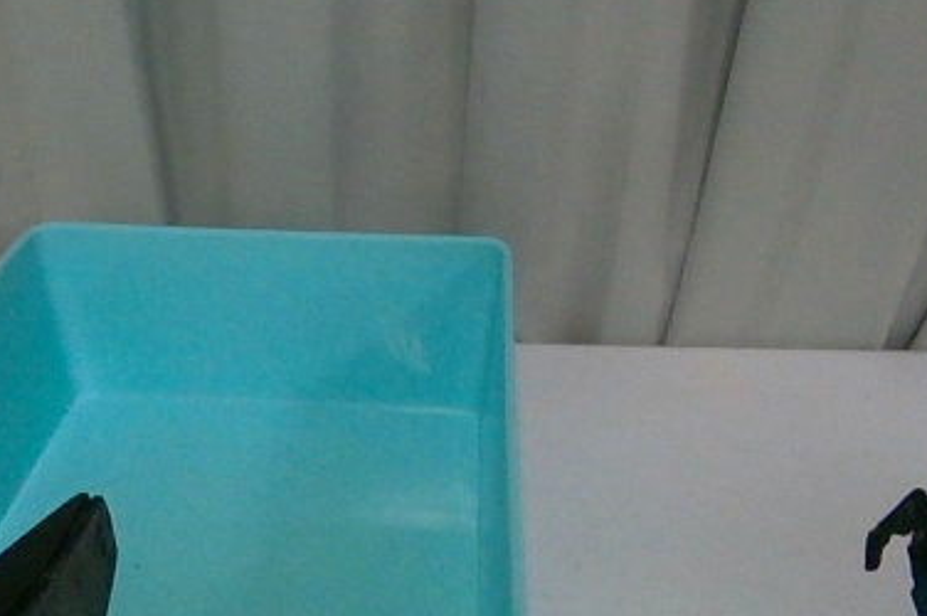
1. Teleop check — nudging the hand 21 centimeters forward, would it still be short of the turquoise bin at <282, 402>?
yep
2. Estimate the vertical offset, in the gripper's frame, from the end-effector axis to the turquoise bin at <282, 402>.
down by 24.8 centimeters
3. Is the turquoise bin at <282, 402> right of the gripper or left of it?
left
